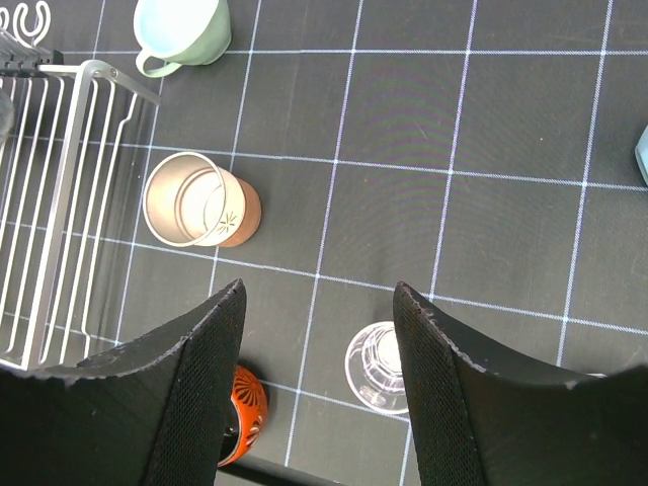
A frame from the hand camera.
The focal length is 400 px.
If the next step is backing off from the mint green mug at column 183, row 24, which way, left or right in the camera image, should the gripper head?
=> Right
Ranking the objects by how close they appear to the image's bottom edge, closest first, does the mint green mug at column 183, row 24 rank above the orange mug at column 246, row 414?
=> No
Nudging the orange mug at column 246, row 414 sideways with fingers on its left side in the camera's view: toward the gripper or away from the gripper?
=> Toward the gripper
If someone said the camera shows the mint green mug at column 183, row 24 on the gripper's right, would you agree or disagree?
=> Disagree
